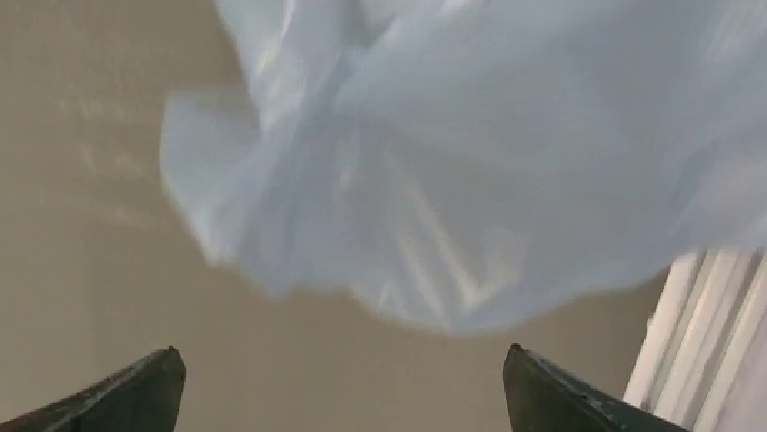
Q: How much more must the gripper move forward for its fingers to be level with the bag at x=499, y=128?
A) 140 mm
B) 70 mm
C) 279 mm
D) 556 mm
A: A
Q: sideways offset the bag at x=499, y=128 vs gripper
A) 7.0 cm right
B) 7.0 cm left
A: A
